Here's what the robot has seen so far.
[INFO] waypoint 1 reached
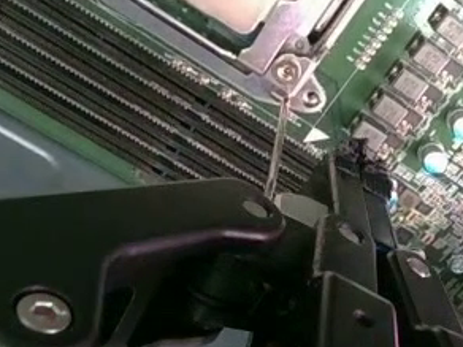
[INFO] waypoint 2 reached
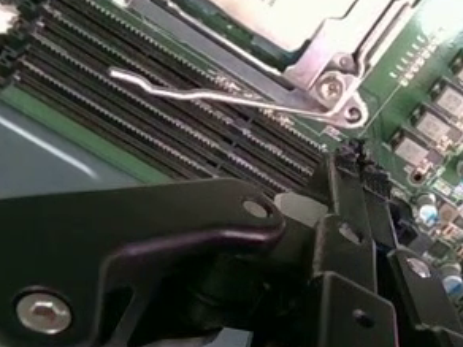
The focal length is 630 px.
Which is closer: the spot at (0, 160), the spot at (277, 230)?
spot at (277, 230)
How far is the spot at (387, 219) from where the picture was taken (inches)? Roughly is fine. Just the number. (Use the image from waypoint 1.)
5
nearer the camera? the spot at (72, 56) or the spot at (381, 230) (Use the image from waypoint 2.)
spot at (381, 230)
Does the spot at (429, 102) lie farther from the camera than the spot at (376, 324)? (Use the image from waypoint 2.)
yes
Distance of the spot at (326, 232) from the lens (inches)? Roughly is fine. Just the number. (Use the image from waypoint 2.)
5
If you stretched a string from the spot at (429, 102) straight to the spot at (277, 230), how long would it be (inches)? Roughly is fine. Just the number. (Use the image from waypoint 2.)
4
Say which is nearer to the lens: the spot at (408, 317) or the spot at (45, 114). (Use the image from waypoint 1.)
spot at (408, 317)
